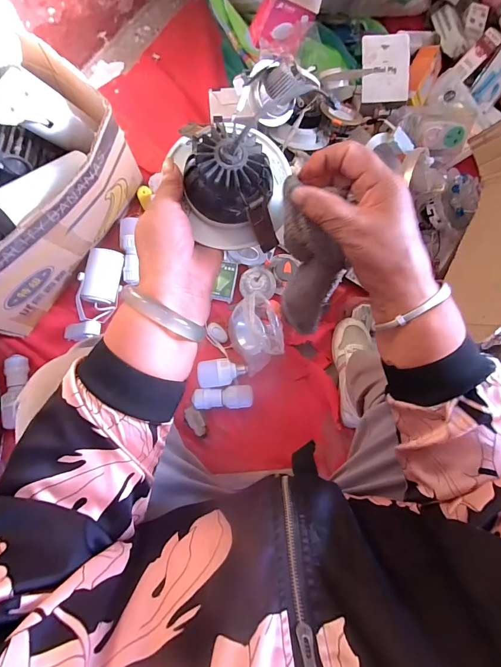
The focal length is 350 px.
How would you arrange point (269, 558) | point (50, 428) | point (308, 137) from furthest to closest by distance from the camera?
point (308, 137), point (50, 428), point (269, 558)

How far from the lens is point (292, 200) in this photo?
0.261 metres

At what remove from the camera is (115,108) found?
0.846 meters

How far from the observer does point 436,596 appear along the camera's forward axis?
199mm

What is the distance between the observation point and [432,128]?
722 mm

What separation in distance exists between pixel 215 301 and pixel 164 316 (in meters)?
0.551

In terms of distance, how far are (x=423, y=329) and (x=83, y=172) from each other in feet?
1.824

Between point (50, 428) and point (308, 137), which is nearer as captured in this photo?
point (50, 428)

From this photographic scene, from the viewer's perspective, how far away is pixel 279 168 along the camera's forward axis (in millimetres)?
322

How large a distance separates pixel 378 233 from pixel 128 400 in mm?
217

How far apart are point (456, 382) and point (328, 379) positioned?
545 millimetres

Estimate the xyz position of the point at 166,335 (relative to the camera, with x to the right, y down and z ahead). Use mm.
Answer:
(-64, 1, 269)

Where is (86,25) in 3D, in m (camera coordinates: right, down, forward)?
(-0.369, -0.697, 0.759)

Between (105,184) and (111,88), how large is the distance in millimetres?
404

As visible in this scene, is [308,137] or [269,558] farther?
[308,137]

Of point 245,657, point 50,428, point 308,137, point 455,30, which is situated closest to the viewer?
point 245,657

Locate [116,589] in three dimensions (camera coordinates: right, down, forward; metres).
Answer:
(-0.083, 0.158, 0.228)

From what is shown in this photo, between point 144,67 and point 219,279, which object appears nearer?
point 219,279

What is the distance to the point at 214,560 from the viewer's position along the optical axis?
24.8 centimetres

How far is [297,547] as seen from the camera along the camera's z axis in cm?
23.9

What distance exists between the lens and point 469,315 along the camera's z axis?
1.891 ft

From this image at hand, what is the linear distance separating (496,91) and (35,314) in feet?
4.035

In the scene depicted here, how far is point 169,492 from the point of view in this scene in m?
0.389
